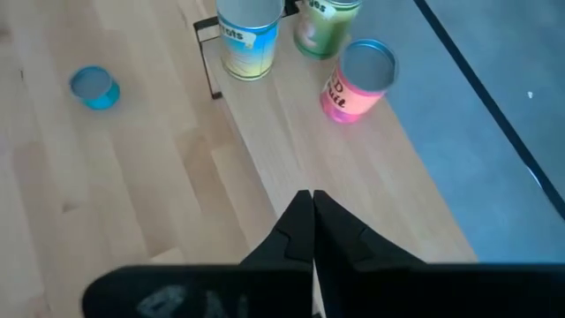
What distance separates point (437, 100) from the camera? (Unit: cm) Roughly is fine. 156 centimeters
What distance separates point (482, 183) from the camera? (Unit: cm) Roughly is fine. 145 centimeters
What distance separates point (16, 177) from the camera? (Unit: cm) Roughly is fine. 43 centimeters
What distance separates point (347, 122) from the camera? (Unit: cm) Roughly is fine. 36 centimeters
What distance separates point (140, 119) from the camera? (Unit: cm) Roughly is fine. 48 centimeters
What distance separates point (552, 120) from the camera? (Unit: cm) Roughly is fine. 162 centimeters
